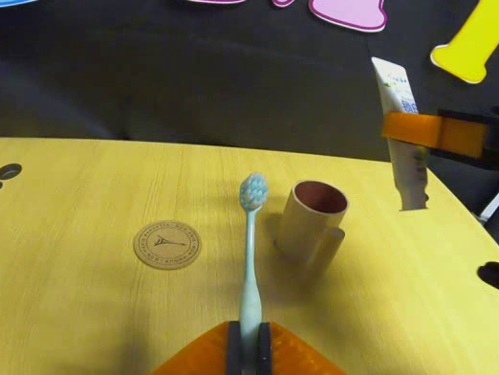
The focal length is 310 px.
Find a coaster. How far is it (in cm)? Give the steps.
Pixel: (166, 244)
Endpoints: (133, 245), (201, 245)
Apparent size = 201 − 133 = 68 px
Real size ≈ 9.2 cm
Distance = focal length × real size ÷ apparent size = 310 × 9.2 ÷ 68 = 41.9 cm
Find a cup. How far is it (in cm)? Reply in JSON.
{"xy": [311, 221], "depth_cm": 35.6}
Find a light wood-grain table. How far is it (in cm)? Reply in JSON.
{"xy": [24, 320], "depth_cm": 23.9}
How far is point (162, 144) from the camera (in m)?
0.628
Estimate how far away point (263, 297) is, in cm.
34.1
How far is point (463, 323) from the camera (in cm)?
33.8
